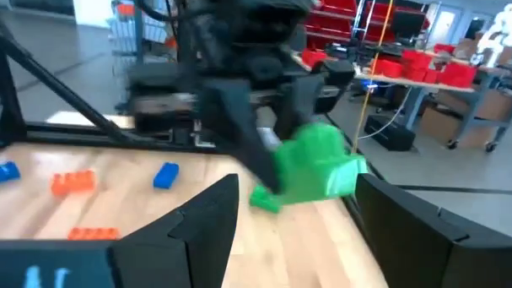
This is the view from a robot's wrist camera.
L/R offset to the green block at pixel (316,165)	1.3 cm right
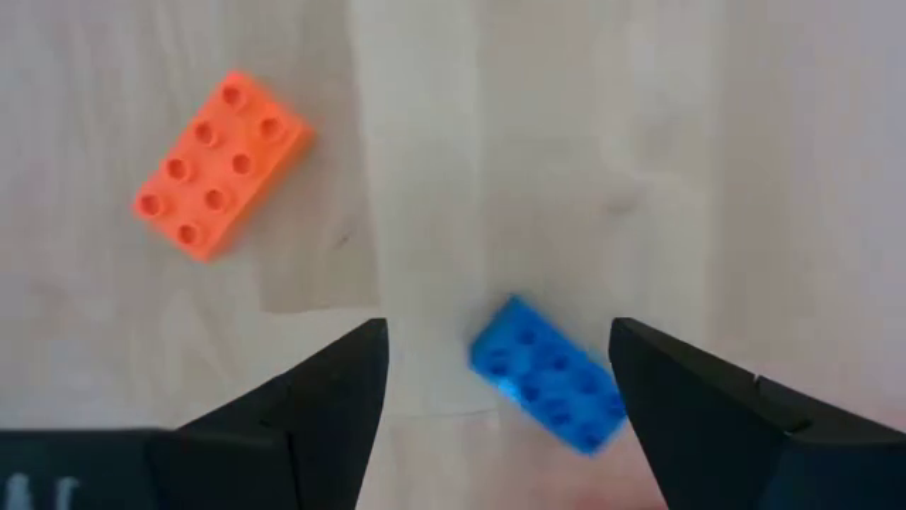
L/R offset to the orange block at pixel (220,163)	9.4 cm left
